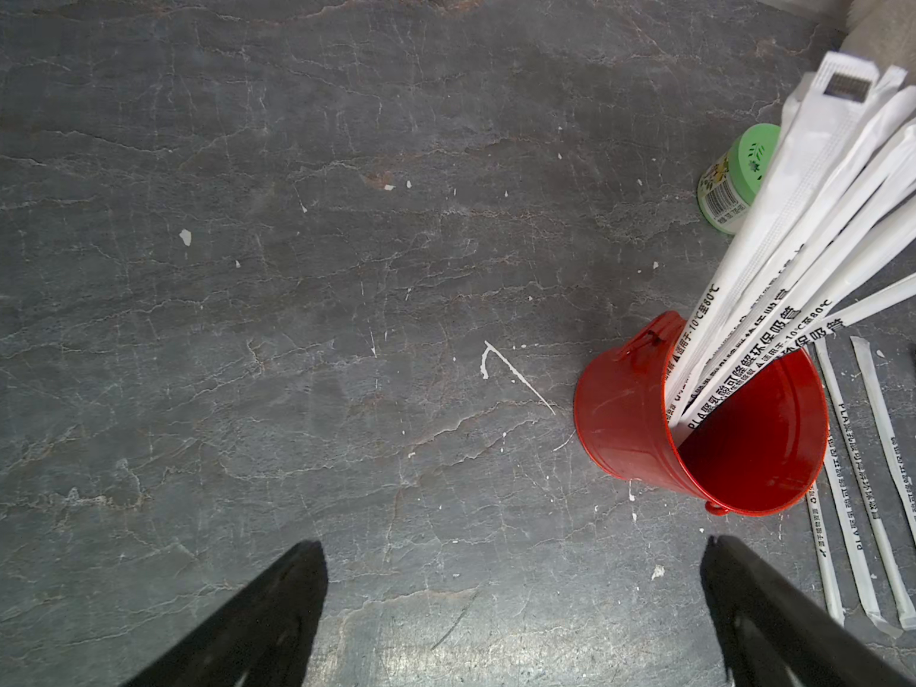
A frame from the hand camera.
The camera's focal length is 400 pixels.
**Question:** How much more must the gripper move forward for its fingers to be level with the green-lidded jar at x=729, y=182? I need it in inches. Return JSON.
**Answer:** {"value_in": 10.6}

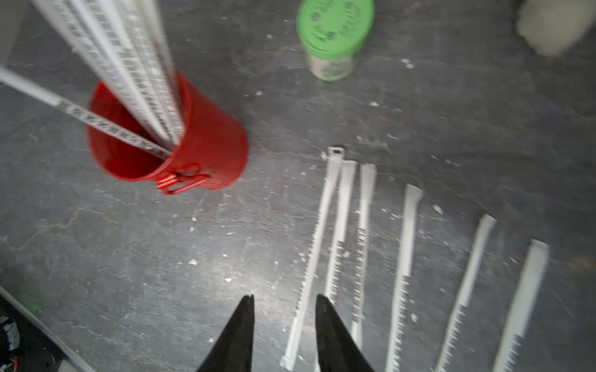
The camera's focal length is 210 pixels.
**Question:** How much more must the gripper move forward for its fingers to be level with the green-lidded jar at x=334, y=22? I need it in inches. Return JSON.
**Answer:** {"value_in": 6.9}

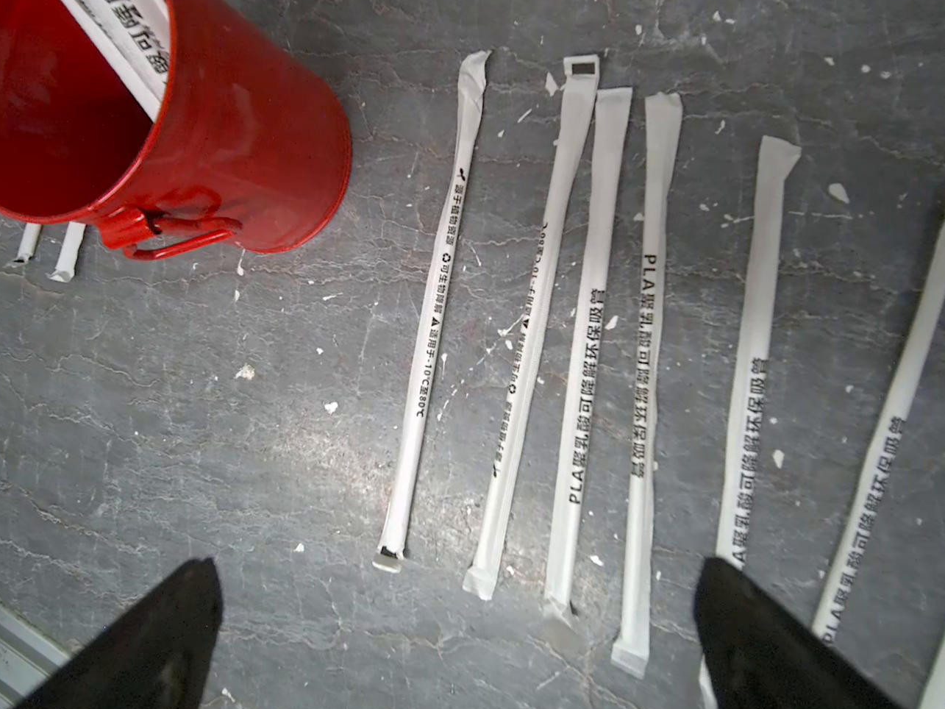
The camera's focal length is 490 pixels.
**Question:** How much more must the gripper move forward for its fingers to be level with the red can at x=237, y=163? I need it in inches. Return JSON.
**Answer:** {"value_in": 4.4}

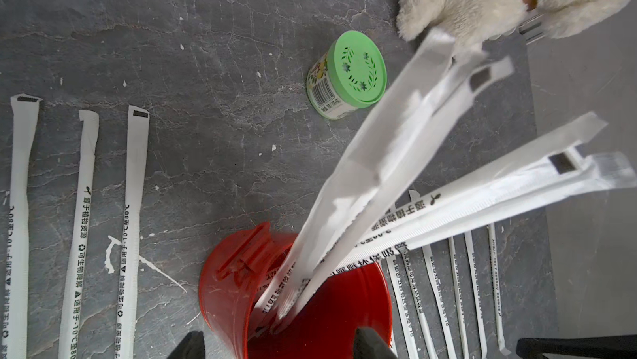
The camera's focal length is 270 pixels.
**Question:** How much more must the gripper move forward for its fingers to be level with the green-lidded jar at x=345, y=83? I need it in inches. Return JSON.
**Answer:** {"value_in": 7.9}

